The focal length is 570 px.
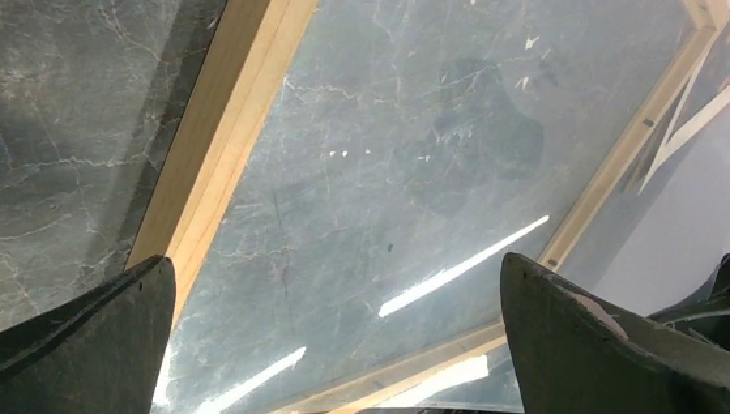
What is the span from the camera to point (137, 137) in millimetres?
148

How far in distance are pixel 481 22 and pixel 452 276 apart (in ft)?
0.63

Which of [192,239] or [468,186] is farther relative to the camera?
[468,186]

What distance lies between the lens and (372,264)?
11.50 inches

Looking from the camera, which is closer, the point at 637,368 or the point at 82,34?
the point at 637,368

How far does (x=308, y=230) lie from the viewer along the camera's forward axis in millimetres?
232

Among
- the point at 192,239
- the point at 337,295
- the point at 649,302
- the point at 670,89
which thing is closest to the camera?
the point at 192,239

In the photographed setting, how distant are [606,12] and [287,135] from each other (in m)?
0.22

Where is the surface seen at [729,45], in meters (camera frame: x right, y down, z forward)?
(0.358, -0.160, 0.561)

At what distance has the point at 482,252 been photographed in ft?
1.31

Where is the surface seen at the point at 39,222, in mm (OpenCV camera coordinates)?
(-84, 4, 142)

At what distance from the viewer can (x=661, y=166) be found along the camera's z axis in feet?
2.21

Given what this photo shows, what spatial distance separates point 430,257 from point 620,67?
18.7 centimetres

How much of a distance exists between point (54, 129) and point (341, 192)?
0.398ft

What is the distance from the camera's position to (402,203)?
10.82 inches

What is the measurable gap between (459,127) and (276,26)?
0.15 meters

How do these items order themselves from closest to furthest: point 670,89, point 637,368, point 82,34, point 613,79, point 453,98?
point 637,368, point 82,34, point 453,98, point 613,79, point 670,89

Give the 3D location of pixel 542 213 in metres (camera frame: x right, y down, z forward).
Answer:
(0.139, 0.005, 0.448)

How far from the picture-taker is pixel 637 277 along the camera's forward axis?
33.79 inches

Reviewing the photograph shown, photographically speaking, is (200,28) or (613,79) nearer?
(200,28)

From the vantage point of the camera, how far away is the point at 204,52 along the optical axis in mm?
148

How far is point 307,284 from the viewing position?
0.26 meters

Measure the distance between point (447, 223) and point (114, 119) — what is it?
22.0cm
